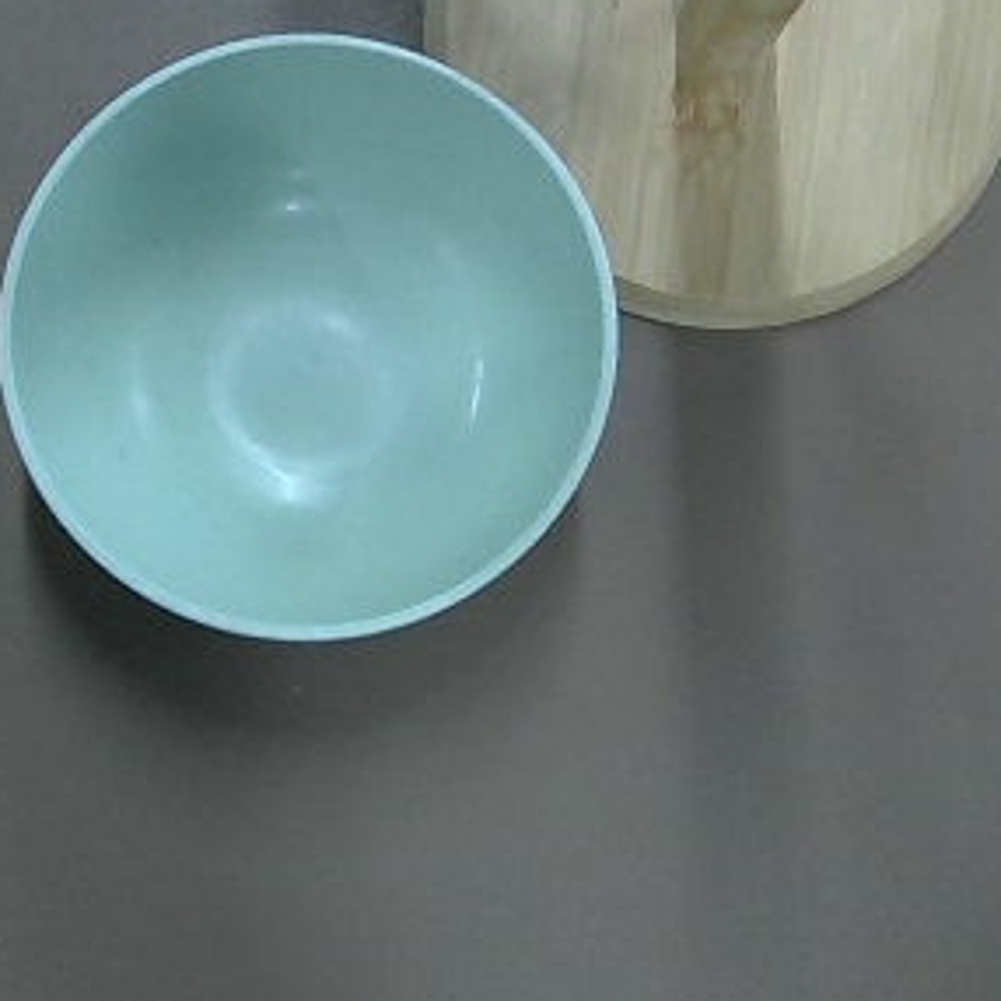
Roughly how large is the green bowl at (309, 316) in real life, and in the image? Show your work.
True span ≈ 13.3 cm
Opposite edges: (1, 337), (614, 337)
Apparent span = 614 - 1 = 613 px
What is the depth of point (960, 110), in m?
0.405
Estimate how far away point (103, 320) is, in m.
0.379
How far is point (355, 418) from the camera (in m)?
0.396
